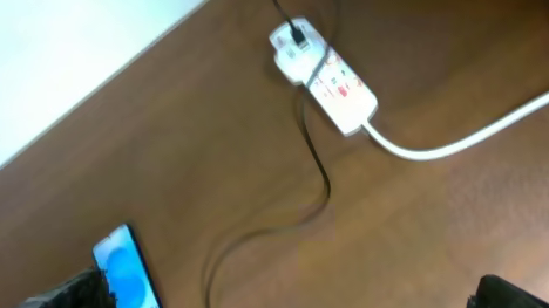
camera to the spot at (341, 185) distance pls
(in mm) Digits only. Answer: 509
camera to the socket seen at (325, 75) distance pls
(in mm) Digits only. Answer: 543
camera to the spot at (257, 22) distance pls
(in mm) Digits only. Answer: 660
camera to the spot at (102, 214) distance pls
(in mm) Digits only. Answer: 639
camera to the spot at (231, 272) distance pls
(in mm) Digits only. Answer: 525
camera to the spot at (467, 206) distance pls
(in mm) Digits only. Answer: 445
